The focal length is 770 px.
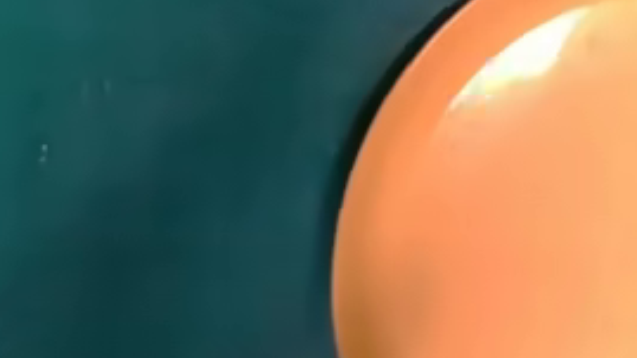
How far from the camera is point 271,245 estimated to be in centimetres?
21.9

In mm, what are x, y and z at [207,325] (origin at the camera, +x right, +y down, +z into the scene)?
(-29, 41, 223)

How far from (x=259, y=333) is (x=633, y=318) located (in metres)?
0.109

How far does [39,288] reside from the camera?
0.224 metres

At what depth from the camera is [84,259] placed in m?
0.222

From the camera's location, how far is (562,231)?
0.212 m

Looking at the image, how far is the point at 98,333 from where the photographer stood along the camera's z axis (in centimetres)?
22.5

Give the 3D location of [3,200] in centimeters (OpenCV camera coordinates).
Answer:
(-7.9, 0.6, 22.1)

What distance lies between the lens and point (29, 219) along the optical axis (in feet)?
0.726

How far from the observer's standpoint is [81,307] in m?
0.224

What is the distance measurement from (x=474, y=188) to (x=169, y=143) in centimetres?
8.2

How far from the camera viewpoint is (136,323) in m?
0.224

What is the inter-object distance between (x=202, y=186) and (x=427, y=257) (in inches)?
2.50

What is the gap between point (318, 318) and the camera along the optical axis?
0.725 feet

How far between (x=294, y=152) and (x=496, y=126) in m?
0.055

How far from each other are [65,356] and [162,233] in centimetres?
4.3

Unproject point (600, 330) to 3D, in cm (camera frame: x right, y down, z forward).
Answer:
(8.3, 4.5, 21.6)

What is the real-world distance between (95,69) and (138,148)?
22 millimetres
